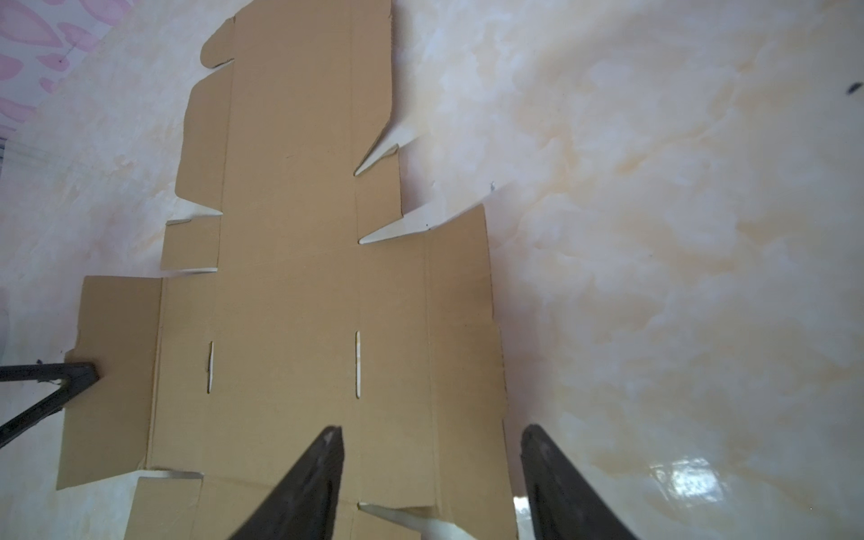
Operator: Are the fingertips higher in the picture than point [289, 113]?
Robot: No.
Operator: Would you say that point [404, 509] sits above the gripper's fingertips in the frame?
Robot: No.
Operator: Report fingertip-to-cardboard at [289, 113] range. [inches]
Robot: It's 10.6 inches.
